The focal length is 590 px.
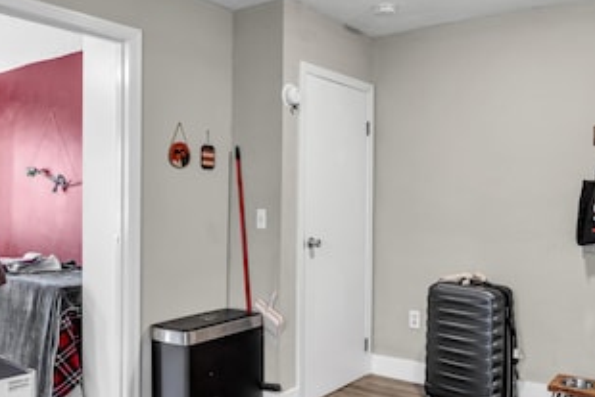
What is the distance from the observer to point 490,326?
3378mm

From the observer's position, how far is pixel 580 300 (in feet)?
11.1

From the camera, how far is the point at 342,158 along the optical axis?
3971 millimetres

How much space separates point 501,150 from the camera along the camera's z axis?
12.1 feet

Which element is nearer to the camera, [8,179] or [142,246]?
[142,246]

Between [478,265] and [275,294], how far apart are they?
136 cm

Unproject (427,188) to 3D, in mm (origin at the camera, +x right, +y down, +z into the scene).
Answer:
(913, -65, 4027)

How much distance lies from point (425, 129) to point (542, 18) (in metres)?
1.02

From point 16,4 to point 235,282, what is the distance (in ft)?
6.19

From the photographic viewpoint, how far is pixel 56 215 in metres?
4.81

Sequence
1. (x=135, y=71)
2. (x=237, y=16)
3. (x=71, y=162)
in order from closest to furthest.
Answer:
(x=135, y=71) → (x=237, y=16) → (x=71, y=162)

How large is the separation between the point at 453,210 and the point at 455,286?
0.58 metres

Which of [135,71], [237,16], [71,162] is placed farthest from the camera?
[71,162]

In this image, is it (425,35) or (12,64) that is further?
(12,64)

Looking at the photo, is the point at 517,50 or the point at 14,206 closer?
the point at 517,50

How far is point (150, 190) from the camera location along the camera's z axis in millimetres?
3240

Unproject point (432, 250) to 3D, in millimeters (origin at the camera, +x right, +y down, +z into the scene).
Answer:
(947, 362, 3993)

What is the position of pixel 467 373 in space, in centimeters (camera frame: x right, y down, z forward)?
(103, 105, 344)

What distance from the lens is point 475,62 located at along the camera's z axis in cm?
380

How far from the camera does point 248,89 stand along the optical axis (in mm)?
3647

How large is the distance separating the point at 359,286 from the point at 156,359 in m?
1.55

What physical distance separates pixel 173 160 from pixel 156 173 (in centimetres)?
14

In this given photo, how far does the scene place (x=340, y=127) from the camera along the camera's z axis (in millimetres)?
3954
